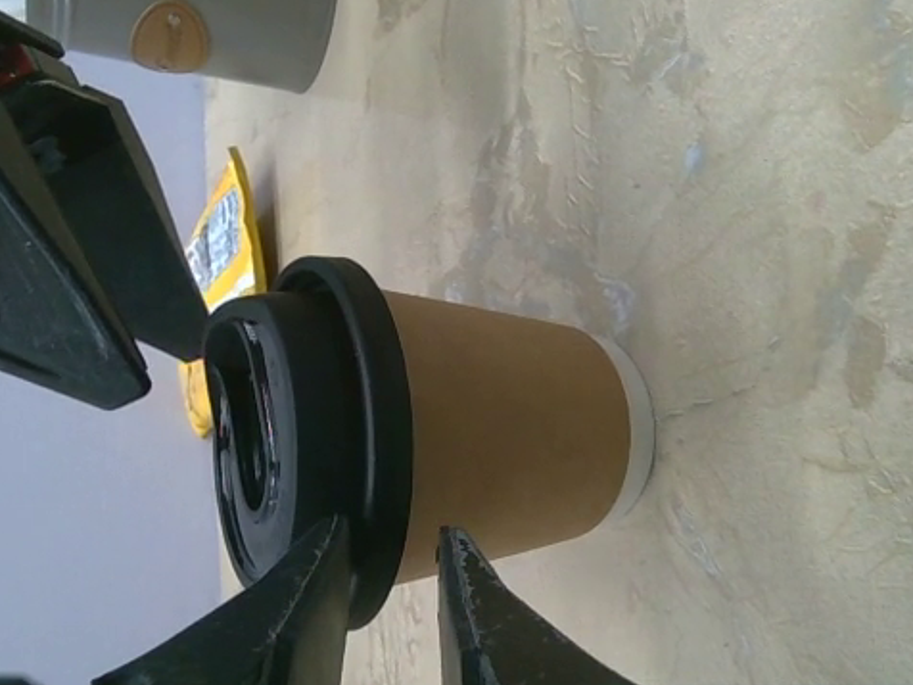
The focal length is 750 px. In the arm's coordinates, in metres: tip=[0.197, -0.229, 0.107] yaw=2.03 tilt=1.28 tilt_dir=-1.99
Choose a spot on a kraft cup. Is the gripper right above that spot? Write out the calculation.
Kraft cup: pixel (499, 440)
Where the gripper would land: (735, 512)
Offset right in the picture ≈ -0.016 m
Offset up in the picture ≈ 0.018 m
Picture right, in the arm's axes = (cos(yaw), sin(yaw)) = (cos(2.03), sin(2.03)) = (-0.443, 0.896)
Picture up, in the arm's axes = (-sin(yaw), cos(yaw)) = (-0.896, -0.443)
Move = offset right · picture right + offset up · picture up = -0.016 · (-0.443, 0.896) + 0.018 · (-0.896, -0.443) = (-0.009, -0.022) m
Target = tip + move = (0.197, -0.229) + (-0.009, -0.022) = (0.188, -0.251) m
Length of the move = √((-0.009)² + (-0.022)²) = 0.024 m
Lined up (within 0.02 m)? 0.024 ≥ 0.02, so no
